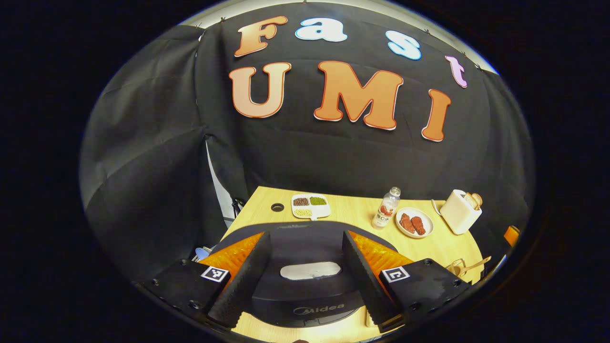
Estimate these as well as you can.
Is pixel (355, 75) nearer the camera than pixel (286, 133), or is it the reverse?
pixel (355, 75)

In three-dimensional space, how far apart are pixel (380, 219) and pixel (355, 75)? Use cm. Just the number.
64.1

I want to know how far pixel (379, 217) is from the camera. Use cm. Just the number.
48.5

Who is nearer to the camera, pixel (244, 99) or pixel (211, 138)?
pixel (244, 99)

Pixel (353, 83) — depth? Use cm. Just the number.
48.6

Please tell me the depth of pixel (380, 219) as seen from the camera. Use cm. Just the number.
48.0

